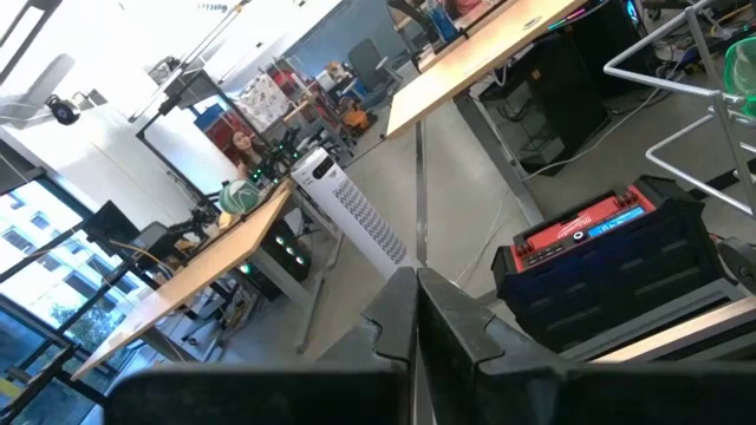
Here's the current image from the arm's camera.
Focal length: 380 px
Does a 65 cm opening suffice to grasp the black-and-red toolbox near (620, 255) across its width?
yes
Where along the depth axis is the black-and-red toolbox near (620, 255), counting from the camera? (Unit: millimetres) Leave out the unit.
991
